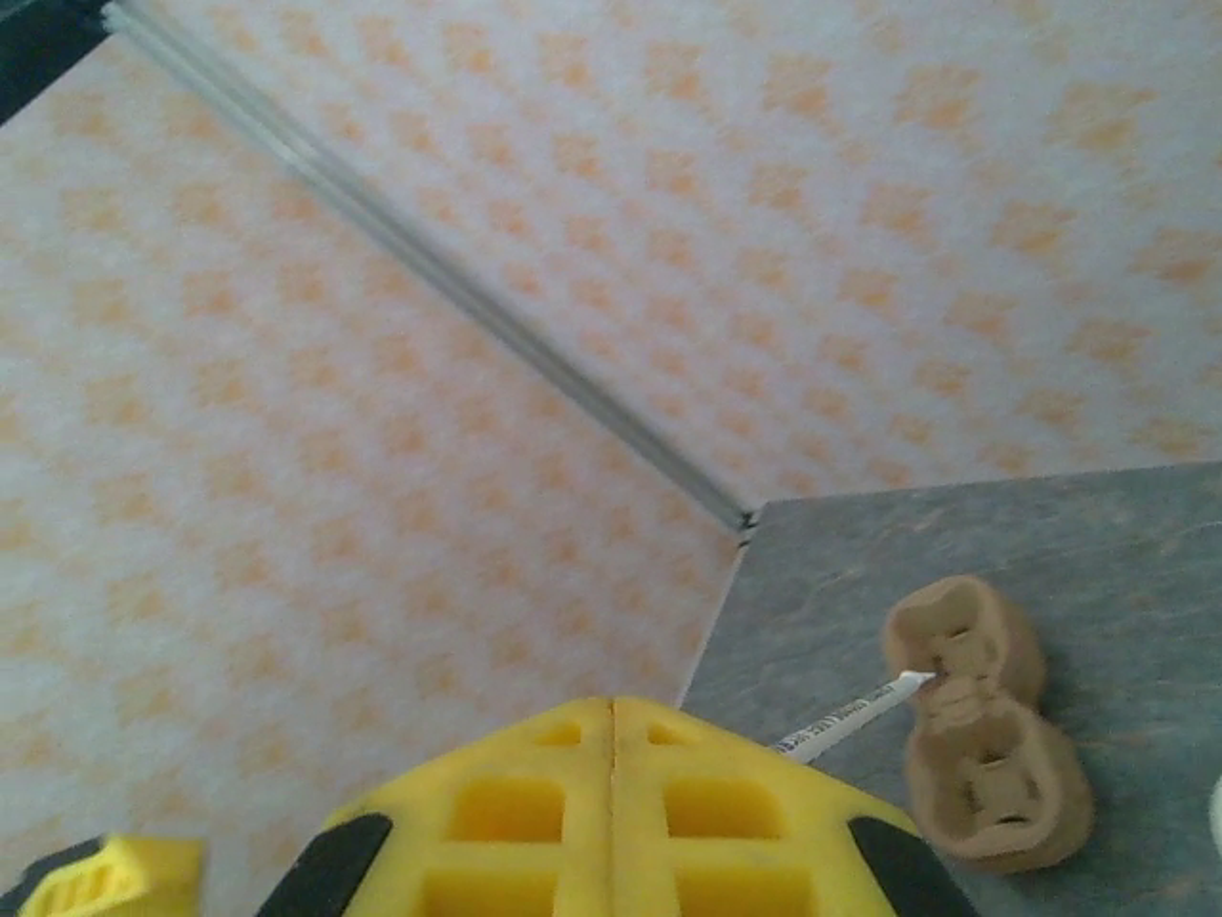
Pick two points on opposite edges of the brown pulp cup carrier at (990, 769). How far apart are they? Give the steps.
True size ≈ 22.0 cm
Endpoints: (925, 587), (1027, 869)
Size in pixels = sqrt((1027 - 925)^2 + (869 - 587)^2) = 300 px
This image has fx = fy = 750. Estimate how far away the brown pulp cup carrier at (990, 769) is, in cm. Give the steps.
Depth = focal length * true size / size in pixels = 750 * 22.0 / 300 = 55.0 cm
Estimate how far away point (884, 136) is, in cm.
52.0
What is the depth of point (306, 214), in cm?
83.3
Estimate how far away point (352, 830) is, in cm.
6.1
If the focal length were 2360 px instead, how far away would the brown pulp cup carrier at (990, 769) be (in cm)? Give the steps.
Depth = focal length * true size / size in pixels = 2360 * 22.0 / 300 = 173.1 cm
